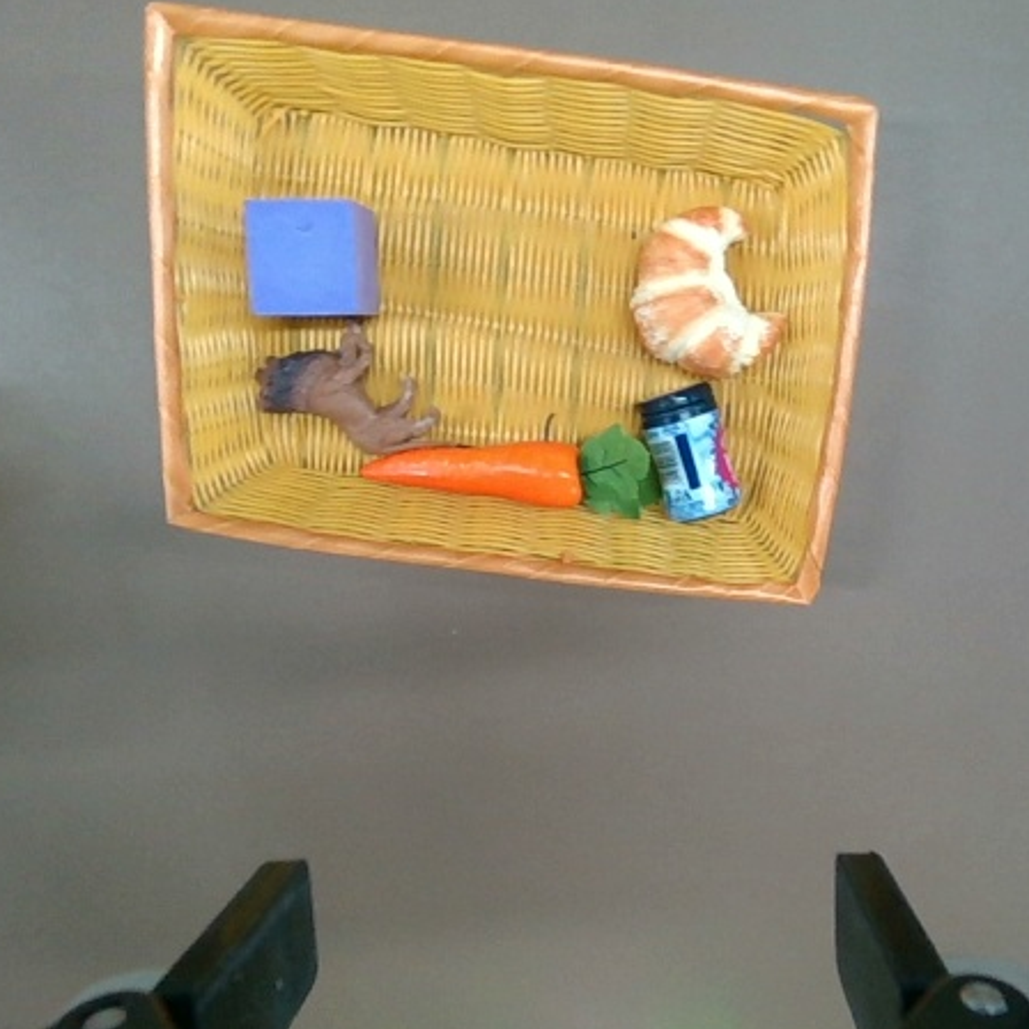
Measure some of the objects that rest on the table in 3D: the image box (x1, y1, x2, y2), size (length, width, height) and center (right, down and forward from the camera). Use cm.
1. yellow wicker basket: [145, 5, 877, 602], [39.1, 28.8, 6.9], [0.0, -11.0, 53.5] cm

